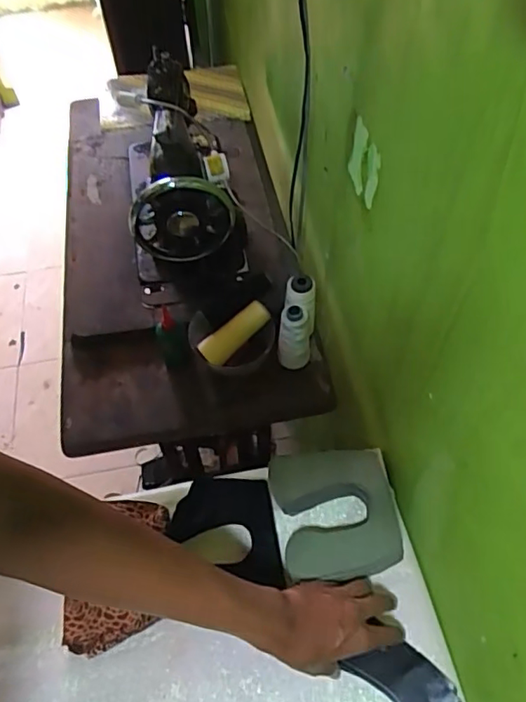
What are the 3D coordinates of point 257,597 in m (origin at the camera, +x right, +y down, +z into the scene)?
(-0.005, 0.221, 0.496)

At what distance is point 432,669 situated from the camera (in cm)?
58.9

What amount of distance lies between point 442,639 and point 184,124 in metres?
0.775

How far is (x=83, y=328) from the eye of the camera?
2.702ft

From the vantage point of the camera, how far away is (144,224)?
0.727 meters

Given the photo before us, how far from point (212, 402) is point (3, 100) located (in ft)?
6.701

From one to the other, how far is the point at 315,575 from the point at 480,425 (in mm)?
267

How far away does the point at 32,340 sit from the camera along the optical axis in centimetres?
172.9

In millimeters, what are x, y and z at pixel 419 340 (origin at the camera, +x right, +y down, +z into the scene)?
(158, -11, 557)

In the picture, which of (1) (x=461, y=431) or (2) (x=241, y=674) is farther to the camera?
(2) (x=241, y=674)

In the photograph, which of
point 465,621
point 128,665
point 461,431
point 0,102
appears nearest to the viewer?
point 461,431

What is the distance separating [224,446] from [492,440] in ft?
3.262

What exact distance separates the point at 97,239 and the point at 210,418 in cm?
38.9

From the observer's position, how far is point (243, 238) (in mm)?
887

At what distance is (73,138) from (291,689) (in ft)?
3.287

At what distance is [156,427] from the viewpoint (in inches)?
30.49

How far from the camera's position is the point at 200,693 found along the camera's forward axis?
591mm

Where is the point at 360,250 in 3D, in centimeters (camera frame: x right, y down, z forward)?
(12.4, -12.7, 70.0)

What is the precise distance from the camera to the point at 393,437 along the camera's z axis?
2.250ft

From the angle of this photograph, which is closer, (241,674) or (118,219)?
(241,674)

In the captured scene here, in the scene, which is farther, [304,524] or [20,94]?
[20,94]

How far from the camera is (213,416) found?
2.583 feet

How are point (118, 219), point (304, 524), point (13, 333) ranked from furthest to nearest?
point (13, 333) → point (118, 219) → point (304, 524)
